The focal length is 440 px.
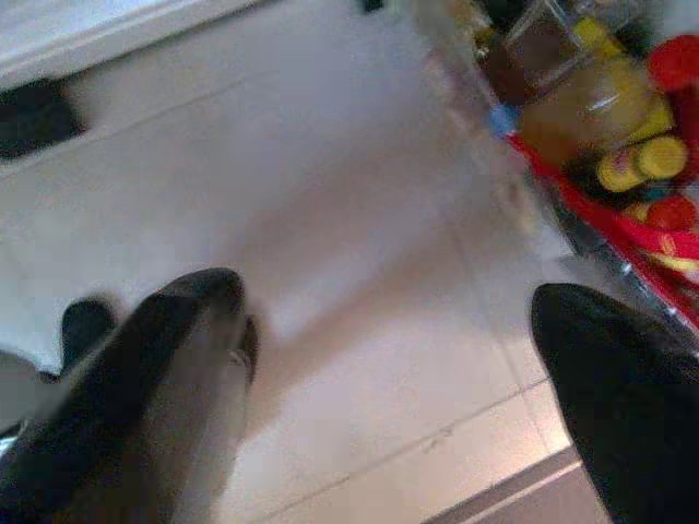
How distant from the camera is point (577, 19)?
364mm

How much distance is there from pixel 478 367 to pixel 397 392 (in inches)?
5.21

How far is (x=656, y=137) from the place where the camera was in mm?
351

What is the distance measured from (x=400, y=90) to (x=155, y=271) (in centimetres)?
44.0

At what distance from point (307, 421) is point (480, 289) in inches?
12.84

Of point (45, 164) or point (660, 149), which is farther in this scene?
point (45, 164)

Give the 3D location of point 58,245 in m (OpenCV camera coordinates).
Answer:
(-0.410, -0.017, 0.620)

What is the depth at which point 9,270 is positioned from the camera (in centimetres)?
61.7

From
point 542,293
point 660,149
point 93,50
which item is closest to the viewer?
point 542,293

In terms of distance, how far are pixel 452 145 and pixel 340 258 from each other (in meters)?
0.24

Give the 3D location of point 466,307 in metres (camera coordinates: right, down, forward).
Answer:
(0.179, 0.077, 0.676)

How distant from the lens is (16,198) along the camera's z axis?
615mm

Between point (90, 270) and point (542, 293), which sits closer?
point (542, 293)

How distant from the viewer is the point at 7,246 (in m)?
0.62

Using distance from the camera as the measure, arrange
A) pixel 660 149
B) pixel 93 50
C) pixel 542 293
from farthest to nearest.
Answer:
pixel 93 50 → pixel 660 149 → pixel 542 293

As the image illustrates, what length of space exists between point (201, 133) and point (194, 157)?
0.04 meters

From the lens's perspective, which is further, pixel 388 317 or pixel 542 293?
pixel 388 317

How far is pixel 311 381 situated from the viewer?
65.0 centimetres

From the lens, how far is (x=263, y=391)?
2.101 ft

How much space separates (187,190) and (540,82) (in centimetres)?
47.0

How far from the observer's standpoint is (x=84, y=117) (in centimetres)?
60.9

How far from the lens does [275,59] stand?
25.10 inches

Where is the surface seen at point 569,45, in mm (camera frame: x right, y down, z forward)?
(185, -178, 371)
